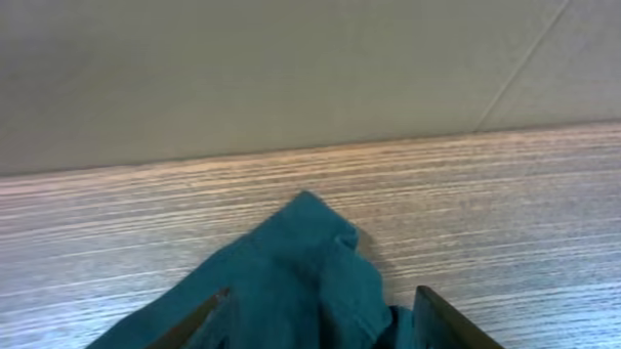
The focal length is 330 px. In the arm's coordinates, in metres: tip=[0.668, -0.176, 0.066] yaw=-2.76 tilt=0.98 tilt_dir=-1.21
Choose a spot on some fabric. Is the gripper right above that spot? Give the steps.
Fabric: at (303, 316)
Where the gripper would land: (320, 330)
Offset right in the picture ≈ -0.009 m
Offset up in the picture ≈ 0.006 m
Picture right, in the arm's axes = (cos(yaw), sin(yaw)) = (cos(-2.76), sin(-2.76)) = (-0.928, -0.372)
Picture up, in the arm's axes = (-sin(yaw), cos(yaw)) = (0.372, -0.928)
Move = offset right · picture right + offset up · picture up = -0.009 · (-0.928, -0.372) + 0.006 · (0.372, -0.928) = (0.011, -0.002) m
Target = tip + move = (0.668, -0.176) + (0.011, -0.002) = (0.679, -0.178) m
Distance to move = √(0.011² + (-0.002)²) = 0.011 m
Lined up (within 0.02 m)? 0.011 < 0.02, so yes
